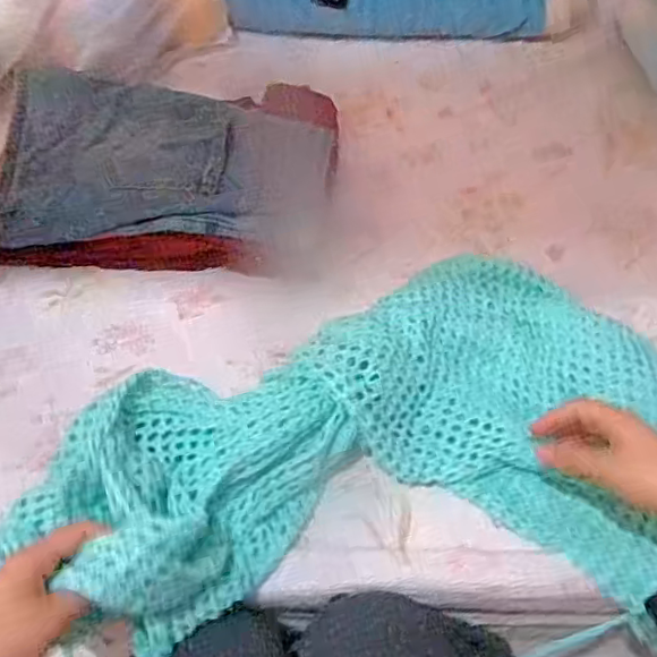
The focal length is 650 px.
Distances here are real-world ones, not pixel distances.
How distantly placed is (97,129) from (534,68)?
569 millimetres

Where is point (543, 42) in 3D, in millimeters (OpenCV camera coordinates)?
(300, -400, 883)

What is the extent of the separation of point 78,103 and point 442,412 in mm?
499

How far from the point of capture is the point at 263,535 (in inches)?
19.28

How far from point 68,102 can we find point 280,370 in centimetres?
39.5

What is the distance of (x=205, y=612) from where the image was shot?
17.72 inches

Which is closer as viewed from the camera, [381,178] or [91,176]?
[91,176]

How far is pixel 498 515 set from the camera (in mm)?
508

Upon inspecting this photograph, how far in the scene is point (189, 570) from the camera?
0.44 meters

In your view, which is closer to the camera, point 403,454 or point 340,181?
point 403,454

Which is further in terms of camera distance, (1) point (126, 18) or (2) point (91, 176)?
(1) point (126, 18)

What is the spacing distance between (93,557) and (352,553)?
0.628 ft

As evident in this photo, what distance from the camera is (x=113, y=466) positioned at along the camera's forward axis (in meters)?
0.45

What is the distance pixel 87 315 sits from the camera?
629mm

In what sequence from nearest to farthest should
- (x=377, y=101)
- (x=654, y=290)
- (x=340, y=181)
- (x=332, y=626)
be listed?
(x=332, y=626) → (x=654, y=290) → (x=340, y=181) → (x=377, y=101)

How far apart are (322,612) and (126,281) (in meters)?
0.36

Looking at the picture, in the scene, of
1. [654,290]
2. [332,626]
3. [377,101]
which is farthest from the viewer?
[377,101]

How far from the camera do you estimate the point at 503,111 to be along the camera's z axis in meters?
0.82

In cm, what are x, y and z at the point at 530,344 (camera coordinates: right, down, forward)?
(17.3, 1.3, 56.3)

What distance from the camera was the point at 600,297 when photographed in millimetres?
638

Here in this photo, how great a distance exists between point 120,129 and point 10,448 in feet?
1.13

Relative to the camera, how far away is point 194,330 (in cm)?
62.0

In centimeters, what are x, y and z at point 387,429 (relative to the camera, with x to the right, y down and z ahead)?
(4.6, 7.8, 52.0)
